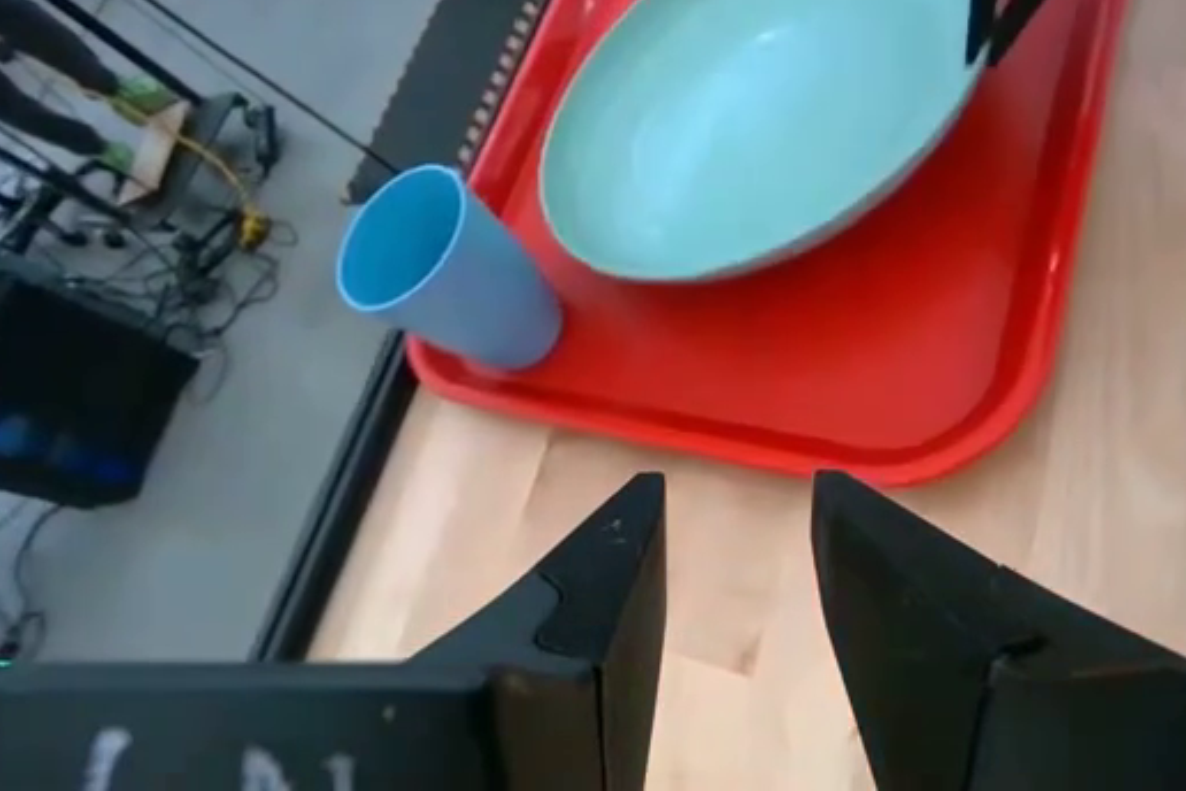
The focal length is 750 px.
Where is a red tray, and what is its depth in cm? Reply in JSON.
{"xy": [856, 362], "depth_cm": 32.8}
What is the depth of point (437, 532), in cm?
39.7
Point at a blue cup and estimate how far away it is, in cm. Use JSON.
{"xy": [437, 270], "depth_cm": 32.1}
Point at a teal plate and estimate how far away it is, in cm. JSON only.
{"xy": [768, 90], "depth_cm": 41.3}
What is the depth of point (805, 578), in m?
0.300
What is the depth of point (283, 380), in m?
2.024
